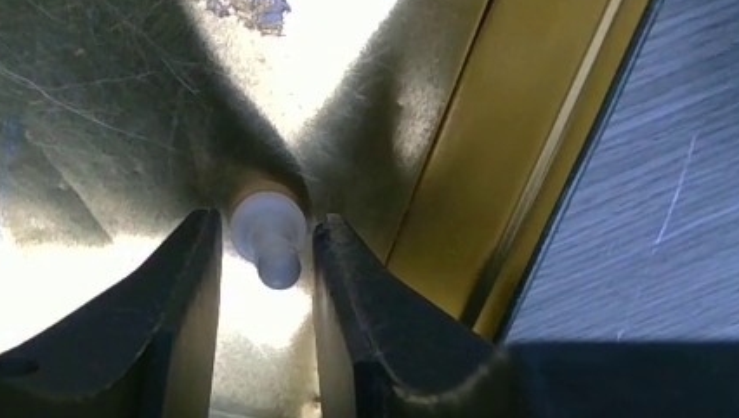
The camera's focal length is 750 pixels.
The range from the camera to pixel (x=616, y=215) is 0.188 m.
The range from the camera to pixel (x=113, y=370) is 0.071 m.
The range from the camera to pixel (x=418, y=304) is 0.098 m.
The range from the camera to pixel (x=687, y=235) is 0.196 m.
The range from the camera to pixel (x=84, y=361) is 0.073 m.
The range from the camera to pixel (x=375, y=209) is 0.167 m.
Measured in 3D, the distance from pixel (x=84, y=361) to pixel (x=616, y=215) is 0.144 m.
